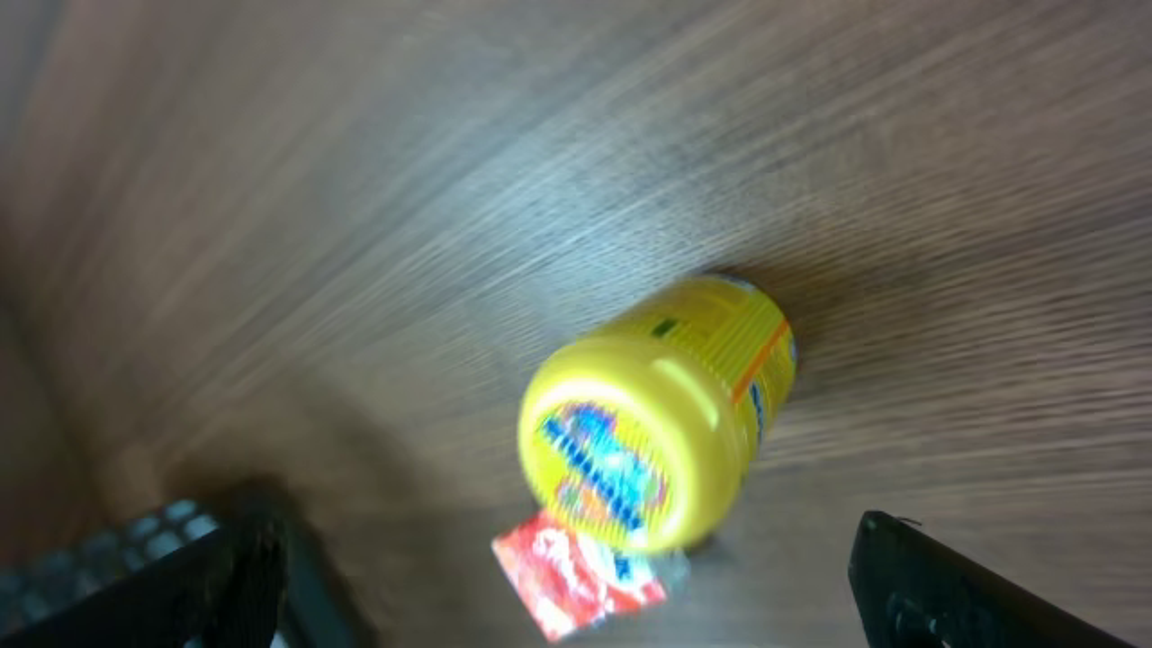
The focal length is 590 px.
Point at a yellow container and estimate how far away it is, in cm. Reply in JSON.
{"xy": [654, 398], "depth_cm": 12.7}
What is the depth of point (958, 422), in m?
0.181
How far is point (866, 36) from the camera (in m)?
0.166
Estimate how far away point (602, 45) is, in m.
0.206
